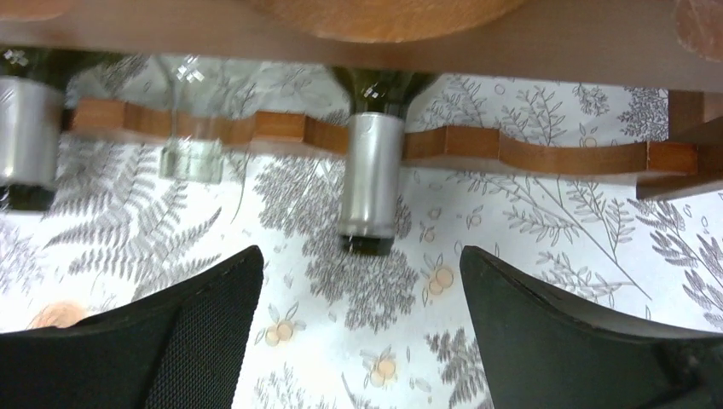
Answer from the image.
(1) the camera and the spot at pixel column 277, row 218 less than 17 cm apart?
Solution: No.
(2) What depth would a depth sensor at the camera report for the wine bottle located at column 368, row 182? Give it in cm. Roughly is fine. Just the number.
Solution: 18
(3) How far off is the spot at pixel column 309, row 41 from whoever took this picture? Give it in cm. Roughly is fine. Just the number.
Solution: 10
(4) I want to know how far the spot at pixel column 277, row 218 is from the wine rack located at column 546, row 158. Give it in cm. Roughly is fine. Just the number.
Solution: 15
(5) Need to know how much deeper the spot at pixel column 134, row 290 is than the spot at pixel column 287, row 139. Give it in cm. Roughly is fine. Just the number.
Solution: 3
